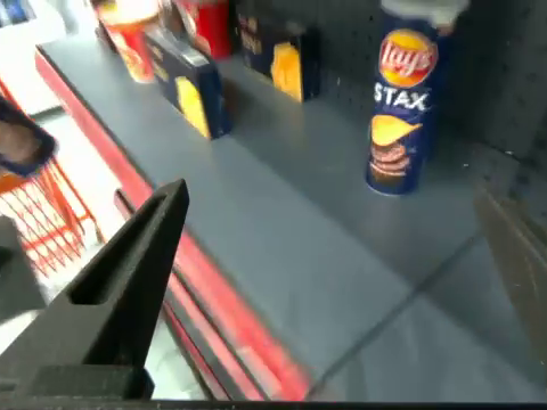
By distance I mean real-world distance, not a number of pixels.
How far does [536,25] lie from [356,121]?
26.4 centimetres

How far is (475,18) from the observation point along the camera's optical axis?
1.135 ft

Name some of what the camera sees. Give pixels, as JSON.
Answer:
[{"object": "orange cart", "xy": [47, 216]}]

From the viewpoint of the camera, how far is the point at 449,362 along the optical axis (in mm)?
301

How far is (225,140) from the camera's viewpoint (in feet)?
1.766

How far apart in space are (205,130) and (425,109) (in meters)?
0.296

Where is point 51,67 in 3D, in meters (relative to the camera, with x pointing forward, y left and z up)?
(0.735, 0.410, 0.256)

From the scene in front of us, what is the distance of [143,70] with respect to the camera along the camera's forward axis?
650 mm

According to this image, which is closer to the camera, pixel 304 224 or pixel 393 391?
pixel 393 391

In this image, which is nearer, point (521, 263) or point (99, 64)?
point (521, 263)

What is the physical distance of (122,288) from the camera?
0.083m

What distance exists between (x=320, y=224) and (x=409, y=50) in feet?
0.647

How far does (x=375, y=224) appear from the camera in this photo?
0.410m

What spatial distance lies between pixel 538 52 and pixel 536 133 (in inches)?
3.12

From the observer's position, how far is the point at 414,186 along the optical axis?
431 mm

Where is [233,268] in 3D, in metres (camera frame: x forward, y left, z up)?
(0.385, 0.040, -0.064)

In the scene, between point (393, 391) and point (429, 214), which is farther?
point (429, 214)

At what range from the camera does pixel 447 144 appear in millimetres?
445
